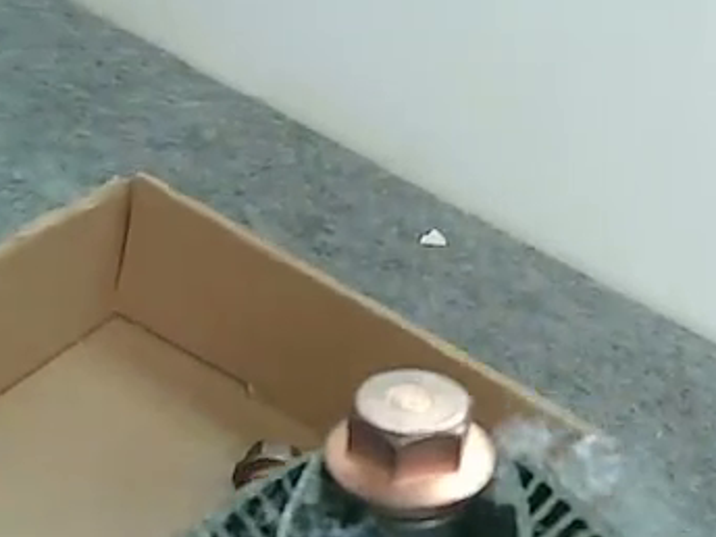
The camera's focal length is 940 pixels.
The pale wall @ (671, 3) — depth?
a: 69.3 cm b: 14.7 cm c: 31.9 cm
c
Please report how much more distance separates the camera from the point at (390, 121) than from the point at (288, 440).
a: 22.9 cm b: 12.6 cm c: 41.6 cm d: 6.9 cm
b
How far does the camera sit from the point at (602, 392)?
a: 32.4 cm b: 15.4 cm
a
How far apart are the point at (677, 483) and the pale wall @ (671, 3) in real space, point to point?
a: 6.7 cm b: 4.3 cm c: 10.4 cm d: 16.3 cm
d
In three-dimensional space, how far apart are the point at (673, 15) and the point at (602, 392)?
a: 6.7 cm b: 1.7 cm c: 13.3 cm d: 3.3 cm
c
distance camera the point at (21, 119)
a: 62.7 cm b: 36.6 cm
b
